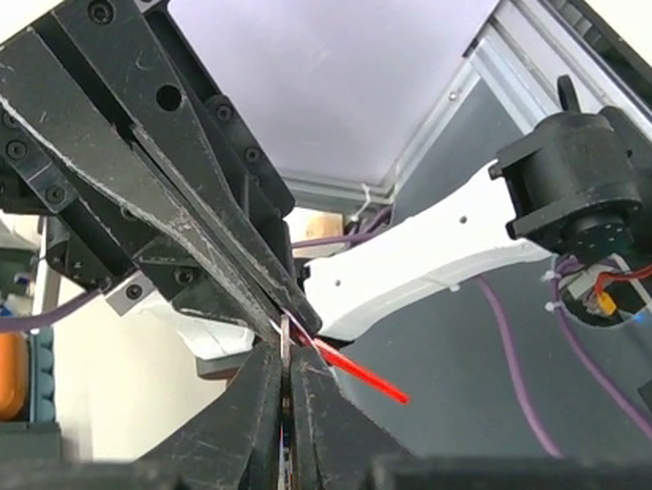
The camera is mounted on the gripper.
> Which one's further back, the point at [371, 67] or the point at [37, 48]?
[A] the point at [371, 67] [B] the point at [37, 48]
A
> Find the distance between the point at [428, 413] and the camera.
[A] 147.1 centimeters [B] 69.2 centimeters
B
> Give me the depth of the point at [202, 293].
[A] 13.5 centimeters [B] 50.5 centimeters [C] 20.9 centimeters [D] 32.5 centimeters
C
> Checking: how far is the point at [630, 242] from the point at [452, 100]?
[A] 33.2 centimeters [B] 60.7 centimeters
A
